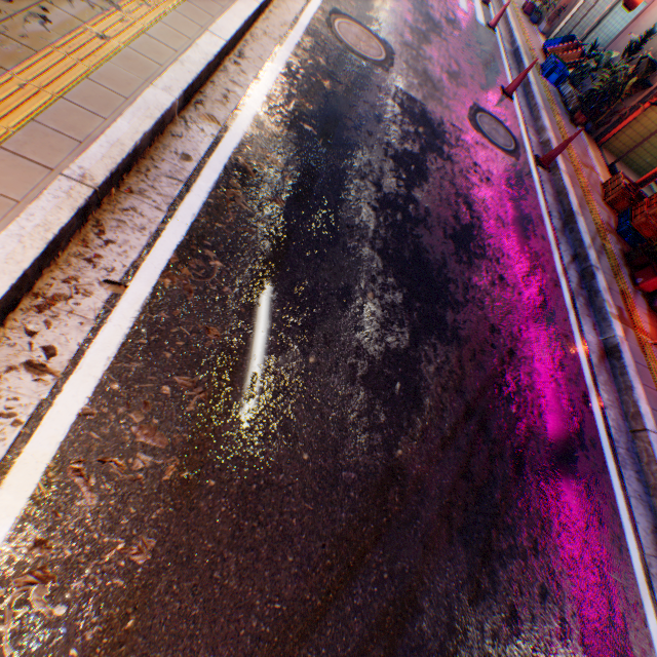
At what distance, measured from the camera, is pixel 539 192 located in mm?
6461

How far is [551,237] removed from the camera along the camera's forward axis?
579 centimetres

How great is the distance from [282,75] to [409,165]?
208cm

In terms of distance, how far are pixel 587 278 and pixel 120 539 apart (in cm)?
683

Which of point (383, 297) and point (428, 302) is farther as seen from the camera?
point (428, 302)

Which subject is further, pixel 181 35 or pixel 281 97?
pixel 281 97

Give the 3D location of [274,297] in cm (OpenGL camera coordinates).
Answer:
(-46, 27, -283)

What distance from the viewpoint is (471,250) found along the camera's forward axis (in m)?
4.49

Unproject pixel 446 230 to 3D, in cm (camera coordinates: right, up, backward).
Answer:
(159, 132, -444)

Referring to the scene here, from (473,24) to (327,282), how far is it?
40.0 ft

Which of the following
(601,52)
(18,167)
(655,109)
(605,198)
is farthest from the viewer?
(601,52)

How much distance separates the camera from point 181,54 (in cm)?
334

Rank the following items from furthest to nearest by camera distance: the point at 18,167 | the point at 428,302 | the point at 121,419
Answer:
the point at 428,302
the point at 18,167
the point at 121,419

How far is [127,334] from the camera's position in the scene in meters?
2.21

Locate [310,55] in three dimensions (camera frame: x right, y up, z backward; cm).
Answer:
(-27, 408, -491)

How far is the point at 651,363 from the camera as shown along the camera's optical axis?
4.84m

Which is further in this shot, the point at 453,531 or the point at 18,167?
the point at 453,531

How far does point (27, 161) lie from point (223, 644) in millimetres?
3199

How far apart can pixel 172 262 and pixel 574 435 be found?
14.8ft

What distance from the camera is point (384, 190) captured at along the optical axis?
13.9 feet

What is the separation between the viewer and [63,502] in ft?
5.68

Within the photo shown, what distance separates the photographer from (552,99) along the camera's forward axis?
9359 mm

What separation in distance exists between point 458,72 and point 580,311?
6.18 metres
